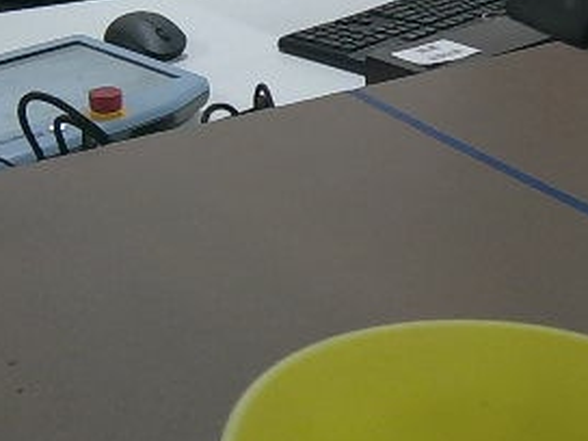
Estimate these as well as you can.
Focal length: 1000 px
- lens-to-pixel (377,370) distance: 17.0 cm
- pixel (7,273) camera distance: 51.7 cm
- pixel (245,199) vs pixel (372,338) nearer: pixel (372,338)
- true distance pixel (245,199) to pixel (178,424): 19.9 cm
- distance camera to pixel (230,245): 54.0 cm
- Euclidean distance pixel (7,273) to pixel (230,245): 11.0 cm
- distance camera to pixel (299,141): 66.3 cm
